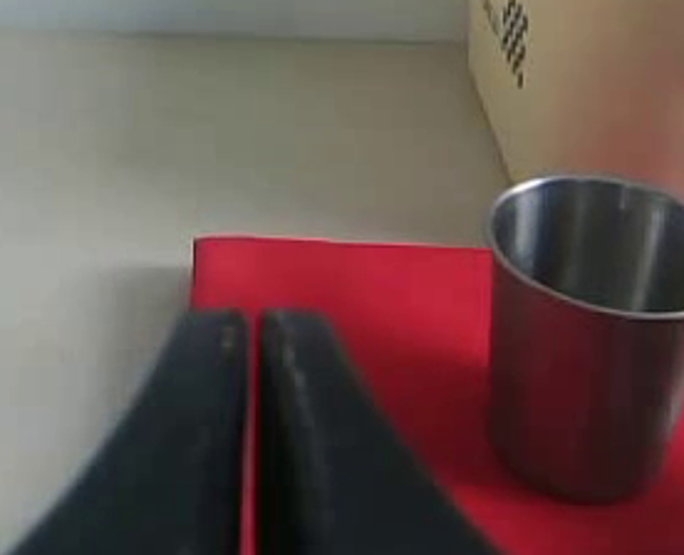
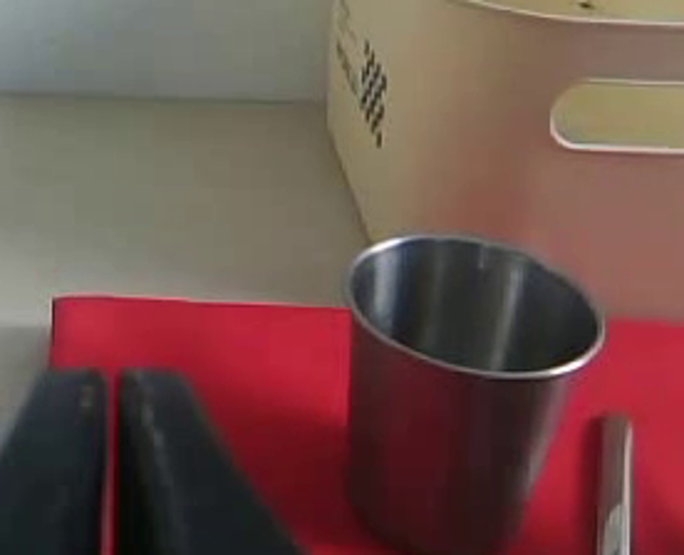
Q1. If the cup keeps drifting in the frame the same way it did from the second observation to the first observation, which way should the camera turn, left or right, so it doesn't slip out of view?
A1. Right.

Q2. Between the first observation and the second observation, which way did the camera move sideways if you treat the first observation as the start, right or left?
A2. Right.

